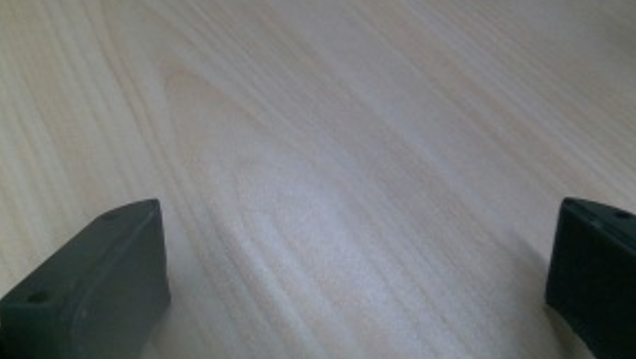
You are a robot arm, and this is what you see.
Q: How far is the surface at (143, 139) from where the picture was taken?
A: 12.3 cm
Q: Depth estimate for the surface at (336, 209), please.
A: 11.2 cm
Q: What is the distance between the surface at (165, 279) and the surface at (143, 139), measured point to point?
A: 4.2 cm
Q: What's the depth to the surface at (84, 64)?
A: 13.6 cm
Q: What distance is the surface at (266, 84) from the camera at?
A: 13.2 cm
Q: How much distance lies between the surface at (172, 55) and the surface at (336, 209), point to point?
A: 6.8 cm
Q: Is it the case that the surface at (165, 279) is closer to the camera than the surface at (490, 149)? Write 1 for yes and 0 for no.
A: 1
